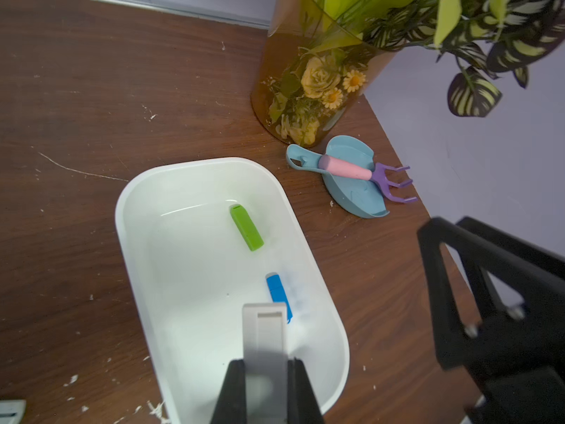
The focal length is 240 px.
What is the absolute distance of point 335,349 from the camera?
0.770 ft

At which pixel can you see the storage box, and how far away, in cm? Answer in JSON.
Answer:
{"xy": [195, 294], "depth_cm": 24.4}

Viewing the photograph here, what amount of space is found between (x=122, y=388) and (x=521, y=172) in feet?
2.049

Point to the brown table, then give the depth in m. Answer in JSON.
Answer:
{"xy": [41, 147], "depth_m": 0.240}

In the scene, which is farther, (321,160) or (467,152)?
(467,152)

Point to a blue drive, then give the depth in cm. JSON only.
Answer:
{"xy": [278, 294], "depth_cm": 27.8}

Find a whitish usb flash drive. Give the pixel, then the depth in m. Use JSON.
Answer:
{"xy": [265, 329], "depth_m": 0.080}

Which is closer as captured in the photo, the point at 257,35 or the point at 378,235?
the point at 378,235

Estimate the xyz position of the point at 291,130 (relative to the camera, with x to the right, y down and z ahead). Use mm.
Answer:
(14, -118, 382)

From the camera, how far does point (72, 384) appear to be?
0.590 feet

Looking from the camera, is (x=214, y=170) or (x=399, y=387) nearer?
(x=214, y=170)

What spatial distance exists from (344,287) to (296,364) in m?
0.277

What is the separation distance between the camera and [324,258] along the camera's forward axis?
0.342 meters

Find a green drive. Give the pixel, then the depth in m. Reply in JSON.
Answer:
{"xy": [246, 227], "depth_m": 0.291}

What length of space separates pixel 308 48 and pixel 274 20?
0.069 meters

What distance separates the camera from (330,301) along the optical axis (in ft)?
0.783

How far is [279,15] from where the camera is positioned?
302 millimetres

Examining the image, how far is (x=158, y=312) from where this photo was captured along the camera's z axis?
21.8cm

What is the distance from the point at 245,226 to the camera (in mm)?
291

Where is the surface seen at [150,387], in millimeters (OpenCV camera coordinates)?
(-119, 148, 200)

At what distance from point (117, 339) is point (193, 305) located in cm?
7.0

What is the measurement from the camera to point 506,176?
441 mm
